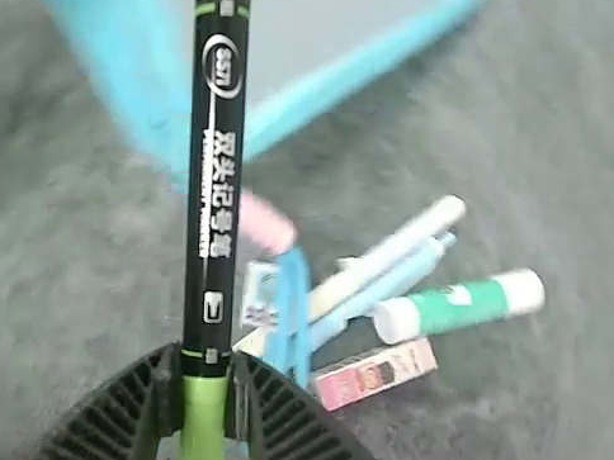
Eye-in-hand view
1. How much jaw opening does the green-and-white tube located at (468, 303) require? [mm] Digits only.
20
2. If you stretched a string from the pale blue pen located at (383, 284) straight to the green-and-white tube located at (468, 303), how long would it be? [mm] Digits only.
39
